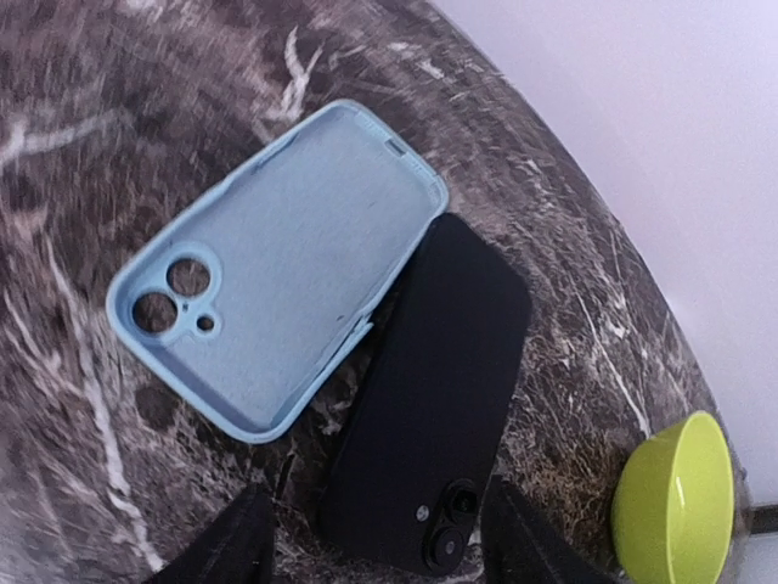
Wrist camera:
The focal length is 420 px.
teleop check: sideways distance from claw to the slim black phone at (x=411, y=465)? Give it in meters. Reply in plain English.
Measured sideways from the fingers, the position of the slim black phone at (x=411, y=465) is 0.012 meters right.

my fingertips and the light blue soft phone case at (x=304, y=237): how far apart? Give it in meters. Reply in plain English.
Measured from the fingertips, the light blue soft phone case at (x=304, y=237) is 0.105 meters away.

how far do the fingers have to go forward to get to the small lime-green bowl at (x=665, y=538)
Give it in meters. Reply in plain English.
Projected onto the approach axis, the distance from the fingertips to the small lime-green bowl at (x=665, y=538) comes to 0.014 meters.

What's the approach distance from the fingertips to the slim black phone at (x=411, y=465)? Give it in meters. Reply in plain English.
Looking down the gripper's axis, the fingertips are behind the slim black phone at (x=411, y=465) by 0.040 meters.

